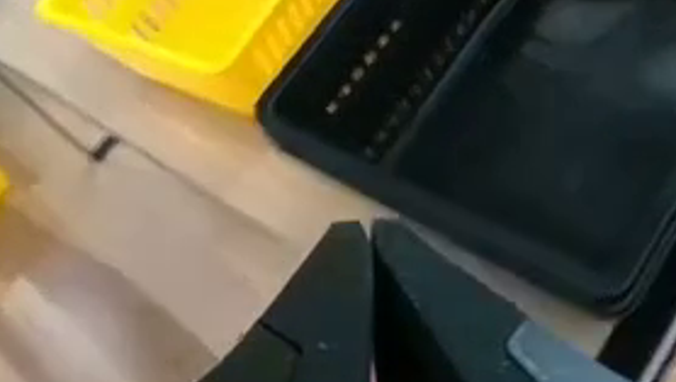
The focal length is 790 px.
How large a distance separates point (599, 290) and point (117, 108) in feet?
0.81

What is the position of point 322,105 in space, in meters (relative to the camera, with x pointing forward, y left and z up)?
(0.233, 0.005, 0.026)

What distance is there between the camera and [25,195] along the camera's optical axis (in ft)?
1.85

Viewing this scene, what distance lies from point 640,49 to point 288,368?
0.21 metres

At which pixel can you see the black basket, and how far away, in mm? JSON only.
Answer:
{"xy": [599, 20], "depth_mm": 256}

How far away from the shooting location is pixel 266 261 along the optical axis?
46.2cm

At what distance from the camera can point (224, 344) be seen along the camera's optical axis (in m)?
0.45

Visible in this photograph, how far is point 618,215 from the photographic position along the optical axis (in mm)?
222

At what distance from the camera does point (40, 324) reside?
0.50m

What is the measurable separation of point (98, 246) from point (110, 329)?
0.06m

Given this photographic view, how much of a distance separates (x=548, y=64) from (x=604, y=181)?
0.05m

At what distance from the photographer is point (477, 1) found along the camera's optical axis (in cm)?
26.4

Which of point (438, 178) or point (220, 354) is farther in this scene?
point (220, 354)

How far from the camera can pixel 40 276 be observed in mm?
520

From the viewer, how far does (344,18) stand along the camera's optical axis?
22.9cm

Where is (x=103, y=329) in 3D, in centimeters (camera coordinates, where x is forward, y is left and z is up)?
(47.9, 14.3, -8.3)

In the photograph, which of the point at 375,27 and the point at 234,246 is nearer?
the point at 375,27
